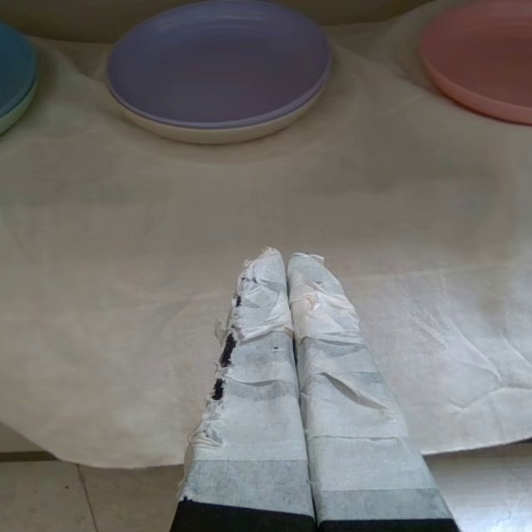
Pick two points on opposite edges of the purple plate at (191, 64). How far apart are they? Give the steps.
True size ≈ 20.4 cm
Opposite edges: (107, 64), (330, 64)
Size in the image = 330 - 107 = 223 px
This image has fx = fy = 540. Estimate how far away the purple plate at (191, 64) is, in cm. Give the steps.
Distance from the camera = focal length * true size / size in the image = 540 * 20.4 / 223 = 49.4 cm
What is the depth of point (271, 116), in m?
0.43
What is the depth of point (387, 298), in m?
0.43
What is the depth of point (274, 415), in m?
0.09
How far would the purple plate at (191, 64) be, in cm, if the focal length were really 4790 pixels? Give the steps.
Distance from the camera = focal length * true size / size in the image = 4790 * 20.4 / 223 = 438.2 cm
